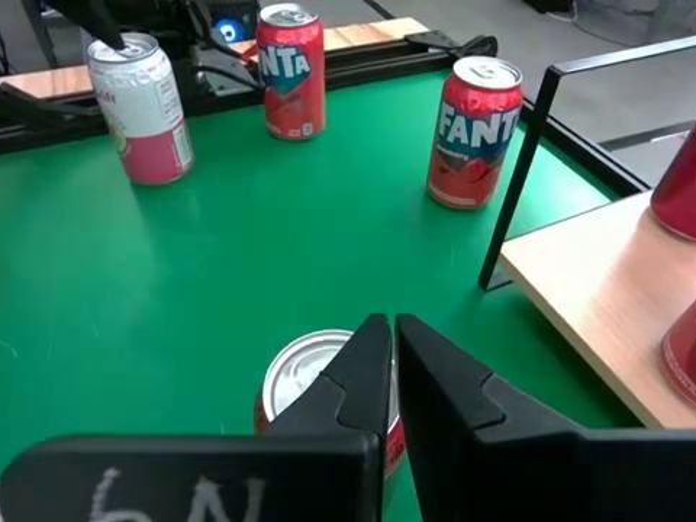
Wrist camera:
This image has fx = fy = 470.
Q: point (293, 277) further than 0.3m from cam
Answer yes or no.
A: Yes
